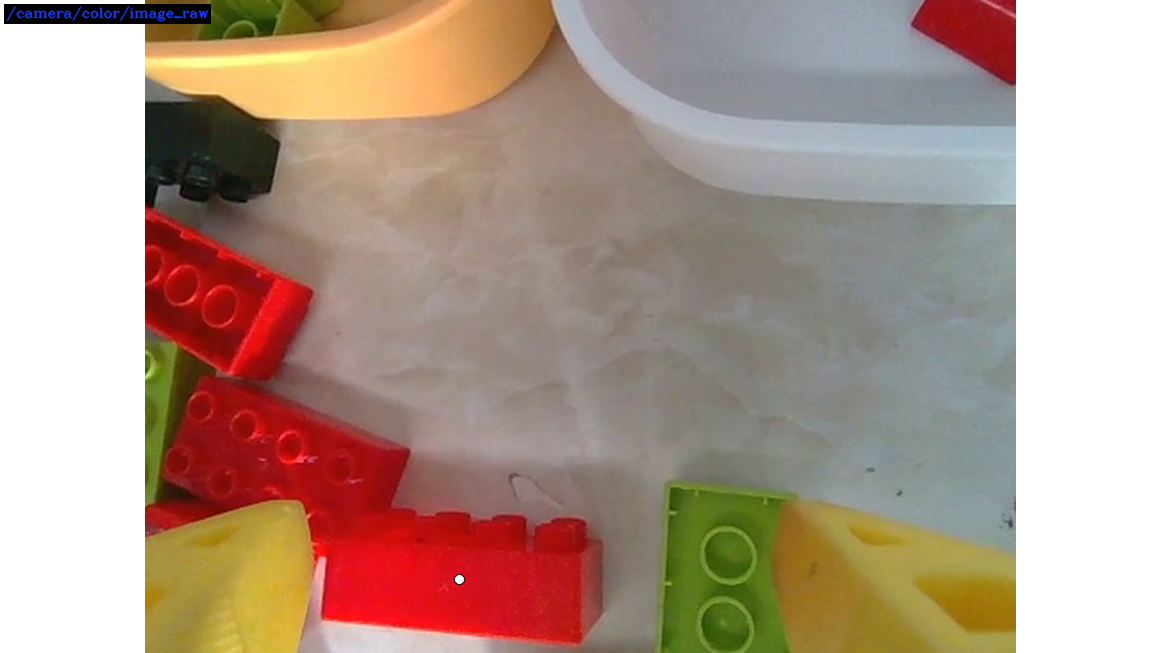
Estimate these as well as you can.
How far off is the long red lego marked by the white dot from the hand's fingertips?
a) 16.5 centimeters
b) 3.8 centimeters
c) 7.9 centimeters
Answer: c) 7.9 centimeters
